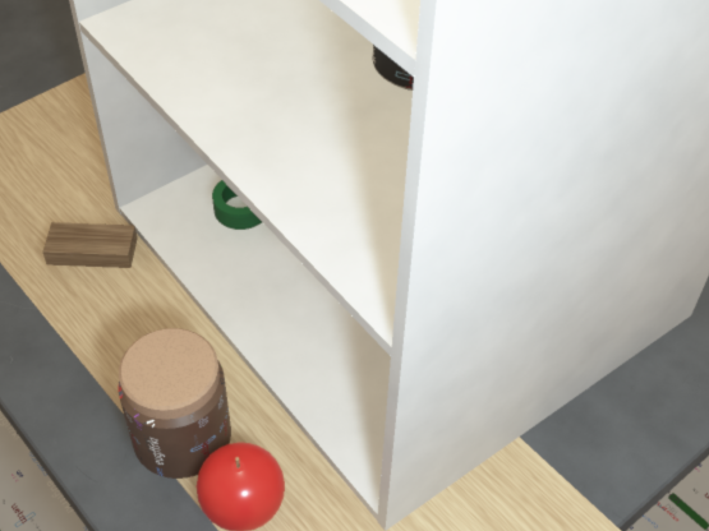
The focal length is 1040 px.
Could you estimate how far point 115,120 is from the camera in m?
0.841

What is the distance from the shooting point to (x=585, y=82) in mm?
503

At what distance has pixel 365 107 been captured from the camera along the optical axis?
701 millimetres

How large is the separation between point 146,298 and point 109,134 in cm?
13.7

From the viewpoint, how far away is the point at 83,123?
3.252 feet

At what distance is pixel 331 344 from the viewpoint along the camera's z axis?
81.9cm

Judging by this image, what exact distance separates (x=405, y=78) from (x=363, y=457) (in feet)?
0.889

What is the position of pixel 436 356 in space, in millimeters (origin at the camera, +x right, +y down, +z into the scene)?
(46, 52, 596)

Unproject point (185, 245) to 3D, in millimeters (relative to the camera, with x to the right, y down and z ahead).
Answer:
(-143, -17, 882)

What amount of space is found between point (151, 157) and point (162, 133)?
0.98 inches

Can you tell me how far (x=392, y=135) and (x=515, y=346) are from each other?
15.7 cm

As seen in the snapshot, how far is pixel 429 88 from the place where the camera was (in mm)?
425

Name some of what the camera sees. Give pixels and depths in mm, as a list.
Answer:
- block (90, 245): 869 mm
- jar (174, 401): 681 mm

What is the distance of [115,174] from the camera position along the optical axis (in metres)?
0.879

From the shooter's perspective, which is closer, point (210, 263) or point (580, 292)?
point (580, 292)

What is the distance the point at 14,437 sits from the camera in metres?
1.669
